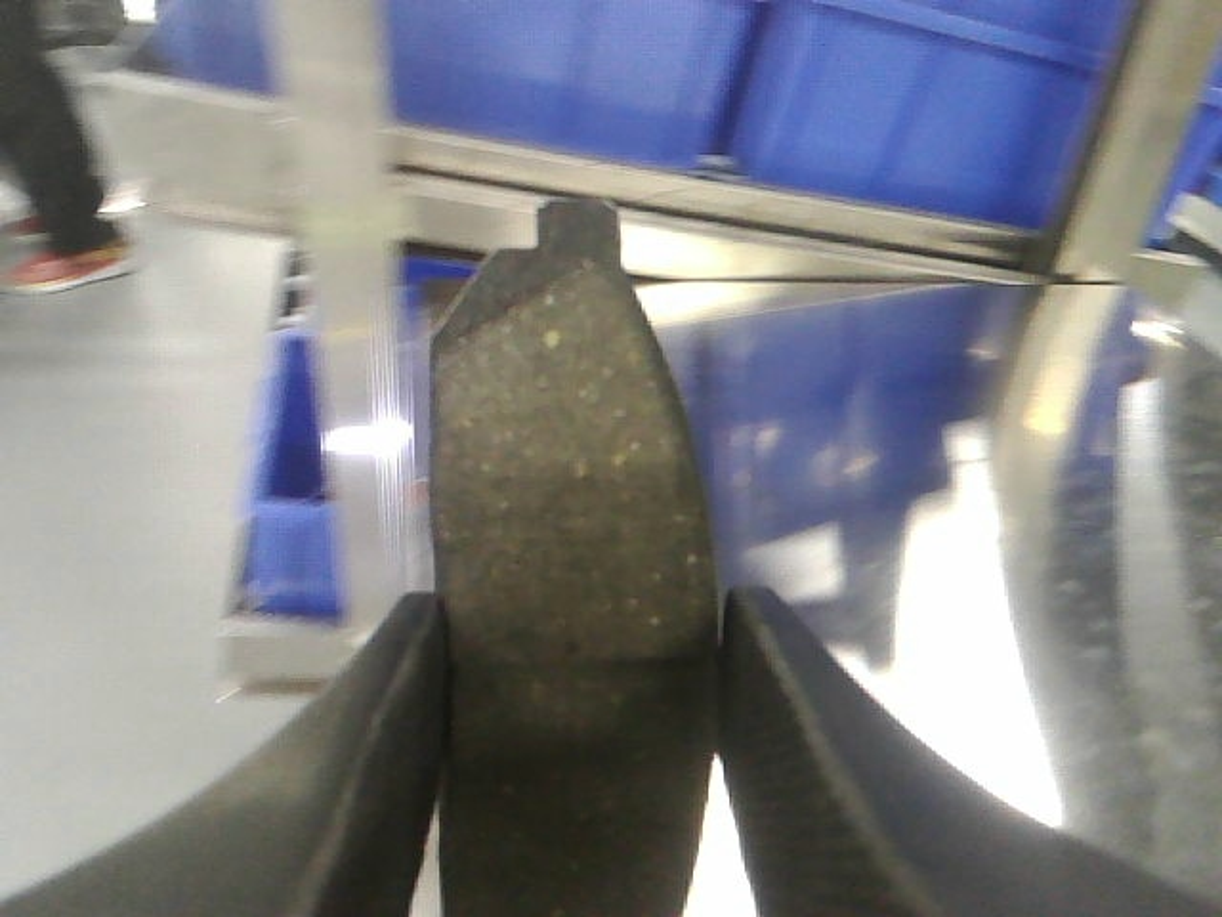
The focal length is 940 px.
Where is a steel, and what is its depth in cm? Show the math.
Position in the image: (1165, 62)
Opposite edges: (1096, 124), (1175, 157)
Apparent size = sqrt((1175 - 1096)^2 + (157 - 124)^2) = 86 px
Physical size: about 6.8 cm
Depth = focal length * physical size / apparent size = 940 * 6.8 / 86 = 74.3 cm
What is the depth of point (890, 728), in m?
0.09
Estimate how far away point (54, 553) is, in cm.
158.9
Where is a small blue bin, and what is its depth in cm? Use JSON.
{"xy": [604, 77], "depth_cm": 78.5}
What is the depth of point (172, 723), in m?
1.33
